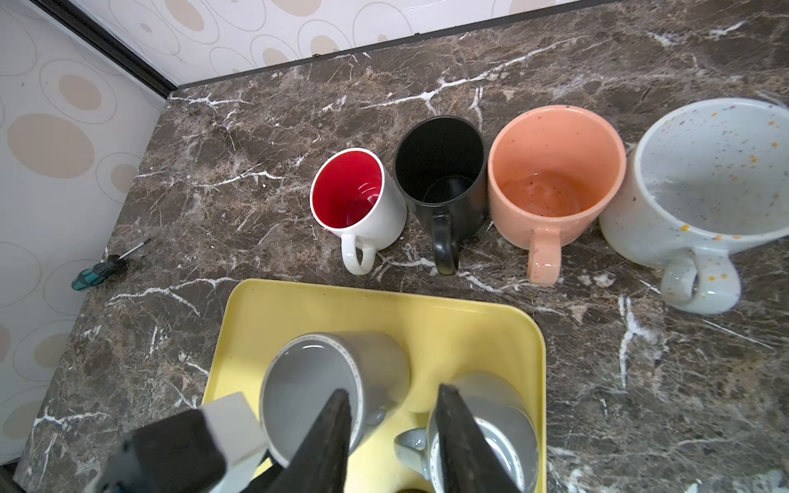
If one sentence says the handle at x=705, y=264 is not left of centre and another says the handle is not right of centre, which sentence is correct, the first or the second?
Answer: the first
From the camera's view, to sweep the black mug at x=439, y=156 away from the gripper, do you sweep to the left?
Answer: no
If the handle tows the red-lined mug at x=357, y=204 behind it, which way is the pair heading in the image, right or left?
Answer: right
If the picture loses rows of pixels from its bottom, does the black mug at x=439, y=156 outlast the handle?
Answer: yes
